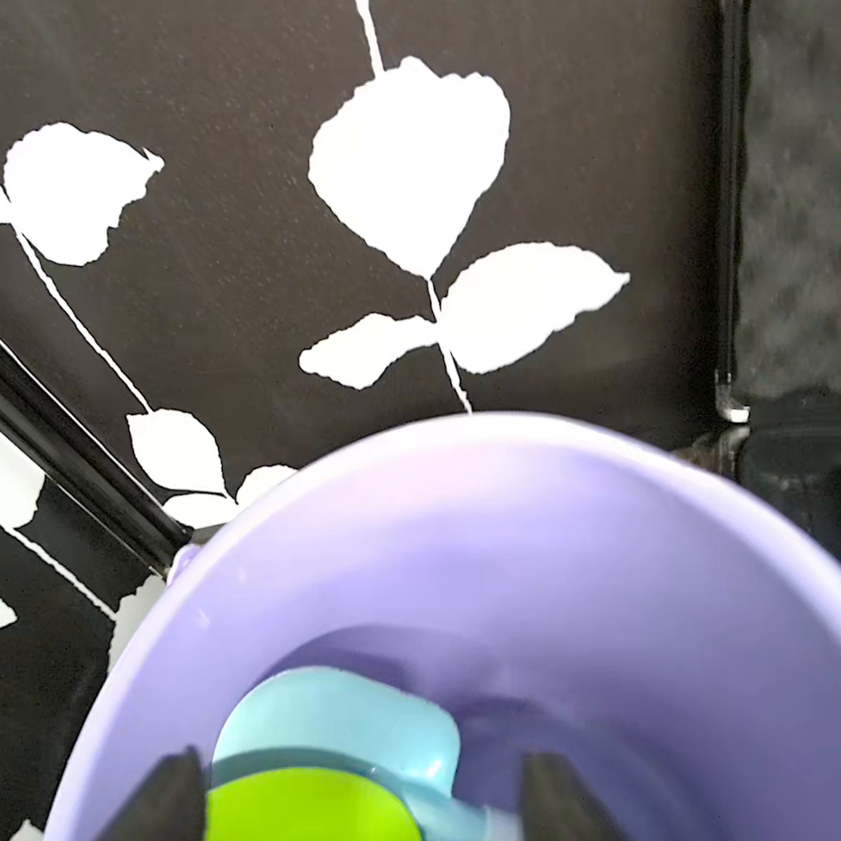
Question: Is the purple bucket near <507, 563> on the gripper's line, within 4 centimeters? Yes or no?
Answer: no

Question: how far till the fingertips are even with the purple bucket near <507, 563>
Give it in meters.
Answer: The purple bucket near <507, 563>: 0.113 meters.

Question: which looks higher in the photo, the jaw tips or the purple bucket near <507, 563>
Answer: In the photo, the purple bucket near <507, 563> appears higher than the jaw tips.

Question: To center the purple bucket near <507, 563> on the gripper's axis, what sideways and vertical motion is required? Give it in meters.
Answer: Move the gripper 0.056 meters to the right and 0.045 meters down.

